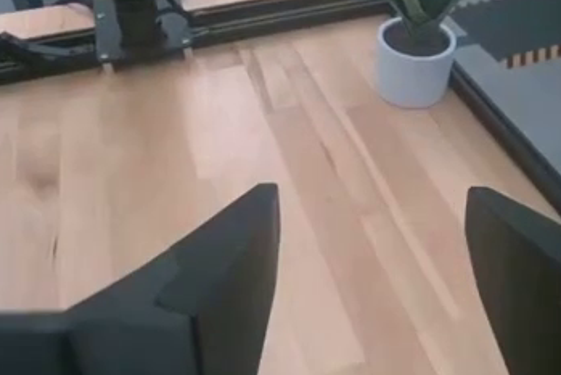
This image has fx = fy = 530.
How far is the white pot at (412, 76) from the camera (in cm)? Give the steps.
Physical size: about 9.2 cm
Edge pixels: (376, 58), (451, 71)
Size in pixels = sqrt((451 - 376)^2 + (71 - 58)^2) = 76 px
Distance = focal length * physical size / size in pixels = 530 * 9.2 / 76 = 64.2 cm
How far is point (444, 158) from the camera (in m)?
0.587
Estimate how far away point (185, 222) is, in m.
0.520
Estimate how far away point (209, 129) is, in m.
0.622
